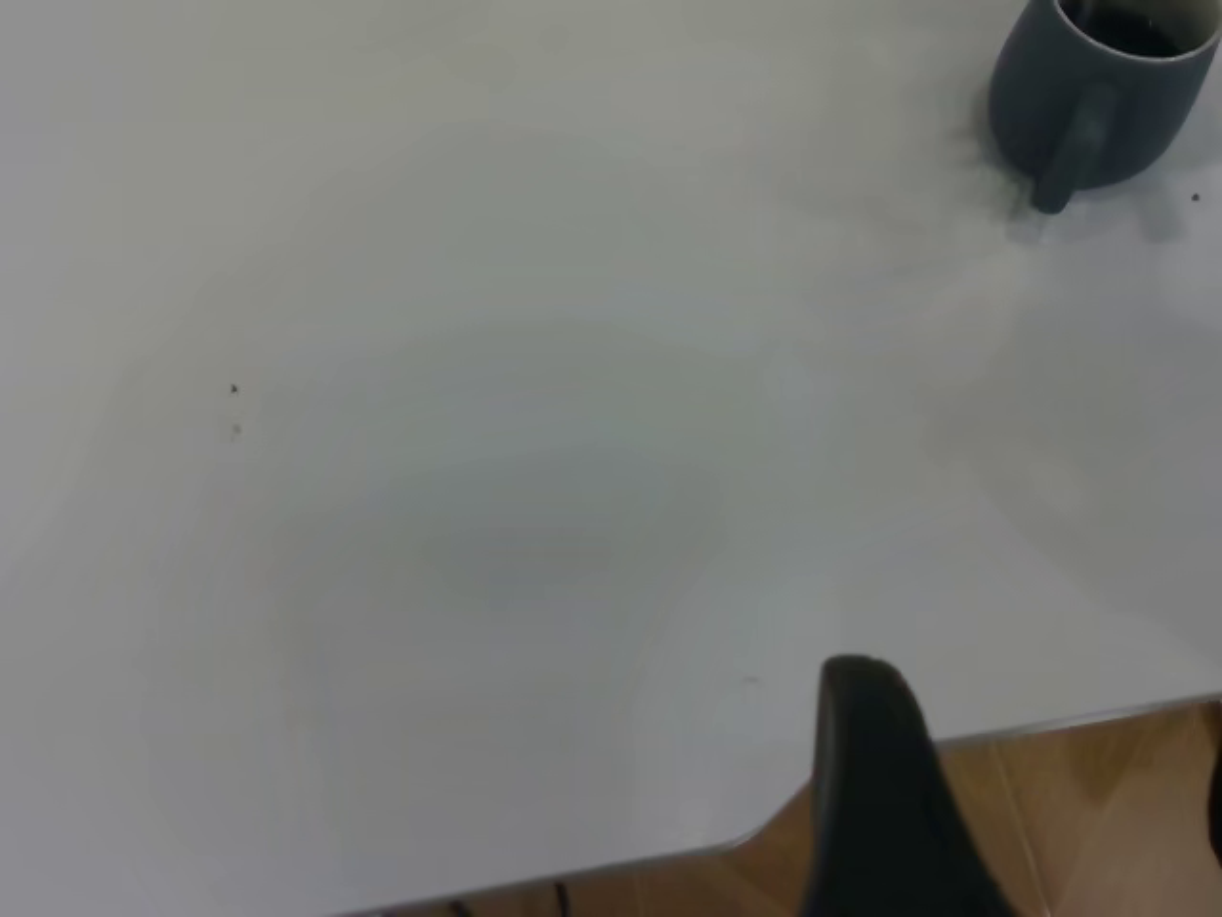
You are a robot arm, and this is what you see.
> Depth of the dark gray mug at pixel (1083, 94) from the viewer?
around 21.0 in
